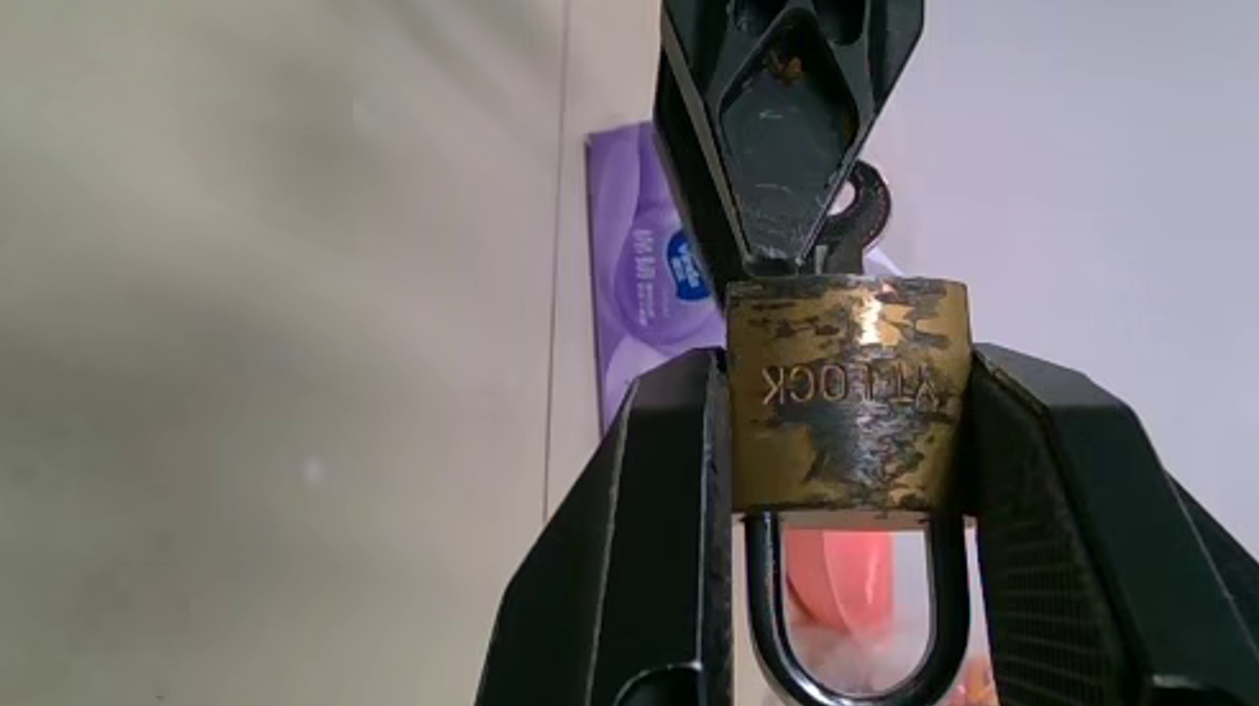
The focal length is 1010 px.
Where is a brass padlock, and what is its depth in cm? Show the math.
Position in the image: (845, 395)
Endpoints: (730, 394), (963, 391)
Size in pixels = √((963 − 730)² + (394 − 391)²) = 233 px
Physical size ≈ 2.1 cm
Distance = focal length × physical size ÷ size in pixels = 1010 × 2.1 ÷ 233 = 9.1 cm
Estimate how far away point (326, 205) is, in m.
0.249
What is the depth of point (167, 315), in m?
0.199
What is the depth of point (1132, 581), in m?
0.063
